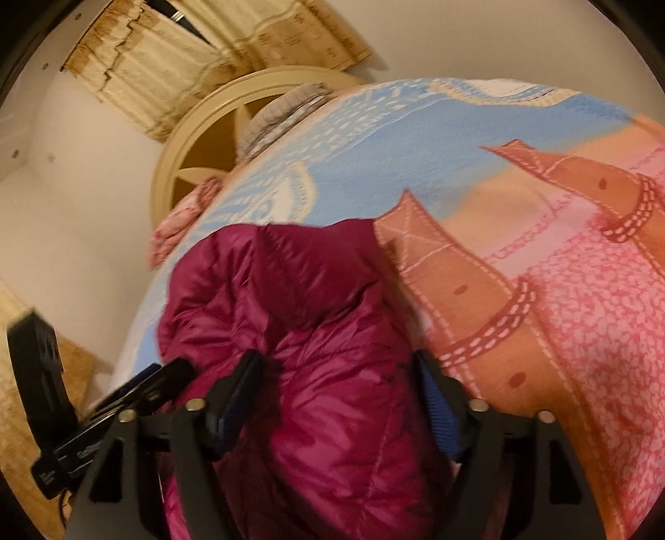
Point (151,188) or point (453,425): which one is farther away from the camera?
point (151,188)

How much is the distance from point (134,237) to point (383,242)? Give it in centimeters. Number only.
226.0

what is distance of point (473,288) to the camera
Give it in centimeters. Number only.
11.3

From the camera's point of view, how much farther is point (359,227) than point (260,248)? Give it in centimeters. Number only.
3.3

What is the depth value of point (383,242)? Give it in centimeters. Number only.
17.9

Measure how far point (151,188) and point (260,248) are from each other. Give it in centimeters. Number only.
192.5

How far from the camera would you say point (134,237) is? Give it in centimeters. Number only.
161.0

